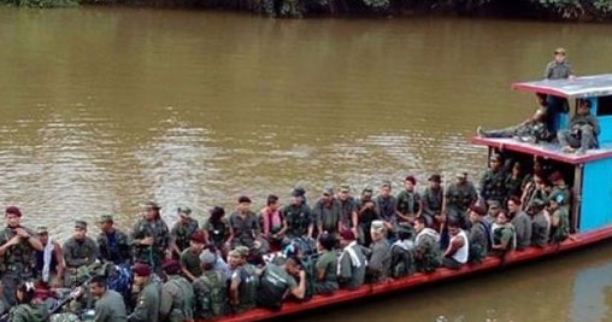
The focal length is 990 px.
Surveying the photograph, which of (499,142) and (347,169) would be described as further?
(347,169)

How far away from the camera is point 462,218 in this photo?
1549 cm

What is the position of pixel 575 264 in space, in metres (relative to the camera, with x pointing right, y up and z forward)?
(4.34, -1.67, 15.83)

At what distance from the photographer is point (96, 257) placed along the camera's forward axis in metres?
12.9

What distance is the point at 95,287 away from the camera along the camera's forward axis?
1119cm

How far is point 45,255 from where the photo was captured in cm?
1248

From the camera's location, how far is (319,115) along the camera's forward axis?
81.5 feet

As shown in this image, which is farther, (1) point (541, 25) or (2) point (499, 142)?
(1) point (541, 25)

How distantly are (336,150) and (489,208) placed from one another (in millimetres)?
6770

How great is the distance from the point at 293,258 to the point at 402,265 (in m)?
1.78

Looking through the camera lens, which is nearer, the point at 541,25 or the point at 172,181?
the point at 172,181

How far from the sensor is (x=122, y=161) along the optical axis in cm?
2025

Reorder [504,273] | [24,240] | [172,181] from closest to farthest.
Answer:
[24,240]
[504,273]
[172,181]

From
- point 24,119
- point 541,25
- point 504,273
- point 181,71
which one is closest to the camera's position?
point 504,273

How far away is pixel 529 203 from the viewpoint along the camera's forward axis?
1559 cm

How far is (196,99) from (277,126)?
3.39 m

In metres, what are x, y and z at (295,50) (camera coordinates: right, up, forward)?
(-0.37, 3.98, 35.62)

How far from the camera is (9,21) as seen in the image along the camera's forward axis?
39.3 meters

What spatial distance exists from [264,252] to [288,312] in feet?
4.05

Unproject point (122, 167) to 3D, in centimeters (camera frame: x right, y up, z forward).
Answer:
(-366, -12, 1984)

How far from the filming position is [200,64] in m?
31.0

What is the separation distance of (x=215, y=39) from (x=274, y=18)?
8.52 metres

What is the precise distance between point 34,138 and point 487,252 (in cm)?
1133
